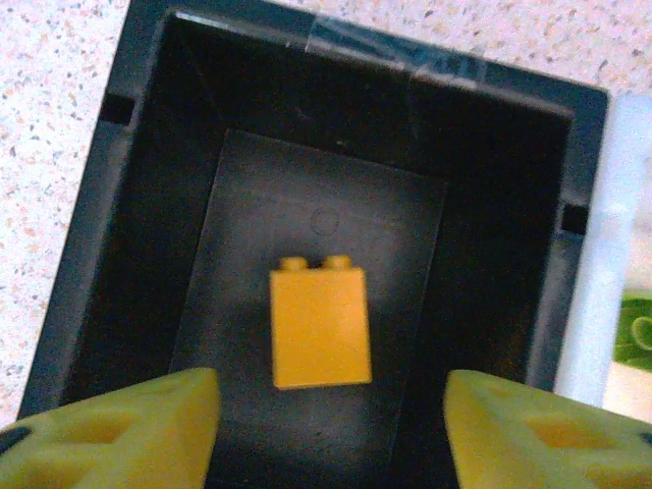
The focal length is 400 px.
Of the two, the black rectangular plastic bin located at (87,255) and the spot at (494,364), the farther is the spot at (494,364).
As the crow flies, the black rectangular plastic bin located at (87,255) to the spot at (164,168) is 3.4 centimetres.
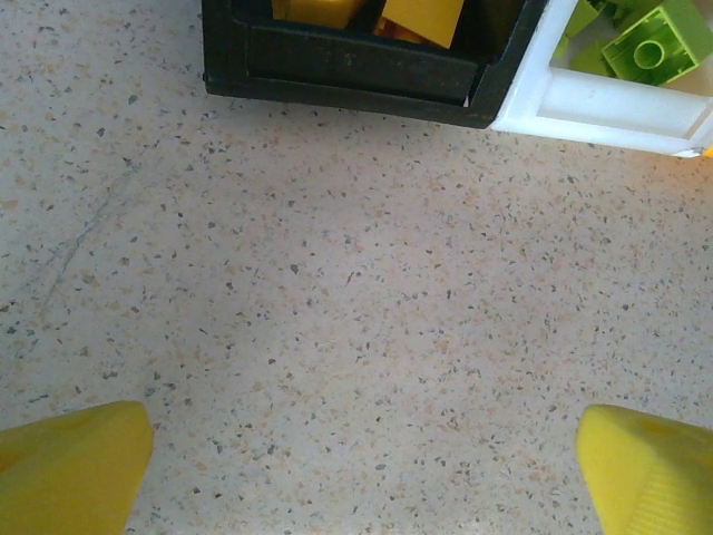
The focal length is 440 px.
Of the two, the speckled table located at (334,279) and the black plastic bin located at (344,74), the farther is the speckled table.
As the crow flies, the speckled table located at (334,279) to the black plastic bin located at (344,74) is 8.3 centimetres.
